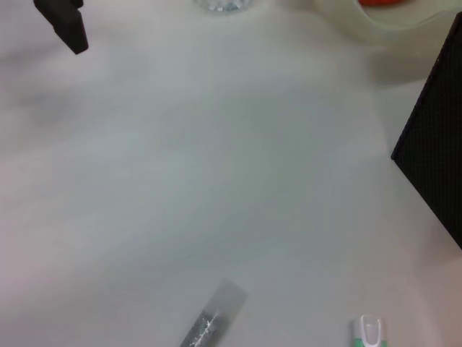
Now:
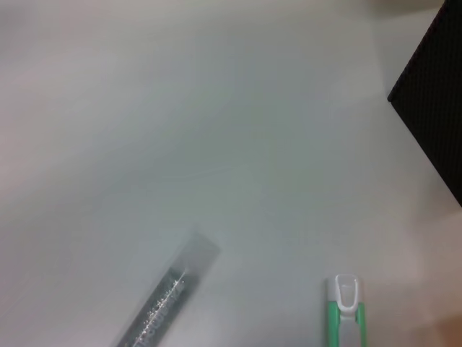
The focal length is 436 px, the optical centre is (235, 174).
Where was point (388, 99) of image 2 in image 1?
[391, 157]
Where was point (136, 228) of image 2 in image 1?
[173, 276]
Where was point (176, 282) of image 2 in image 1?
[209, 323]
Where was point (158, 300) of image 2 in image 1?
[193, 339]
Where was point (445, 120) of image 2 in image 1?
[439, 175]
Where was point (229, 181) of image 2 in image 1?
[253, 232]
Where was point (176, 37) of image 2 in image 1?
[204, 111]
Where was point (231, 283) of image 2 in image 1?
[257, 324]
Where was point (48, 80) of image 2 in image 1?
[98, 150]
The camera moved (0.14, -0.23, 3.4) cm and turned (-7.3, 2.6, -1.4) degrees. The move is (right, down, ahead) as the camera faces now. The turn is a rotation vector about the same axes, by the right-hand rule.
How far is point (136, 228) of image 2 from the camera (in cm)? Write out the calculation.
Same point in image 1: (173, 276)
Lens distortion: small
Corrected for the turn = (173, 276) rotated by (7.3, -2.6, 1.4) degrees = (152, 218)
Disparity in x = 152 − 136 = 16 px
Pixels from centre = 152 − 235 = -83 px
Depth = (focal length × move right − pixels from centre × move ahead) ÷ disparity = (436 × 0.14 − (-83) × 3.4) ÷ 16 = (61.04 − (-282.2)) ÷ 16 = 343.24 ÷ 16 = 21.5 cm
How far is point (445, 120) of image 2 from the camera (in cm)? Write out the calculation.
Same point in image 1: (439, 175)
Lens distortion: small
Corrected for the turn = (439, 175) rotated by (7.3, -2.6, 1.4) degrees = (417, 124)
Disparity in x = 417 − 445 = -28 px
Pixels from centre = 417 − 235 = 182 px
Depth = (focal length × move right − pixels from centre × move ahead) ÷ disparity = (436 × 0.14 − 182 × 3.4) ÷ (-28) = (61.04 − 618.8) ÷ (-28) = -557.76 ÷ (-28) = 19.9 cm
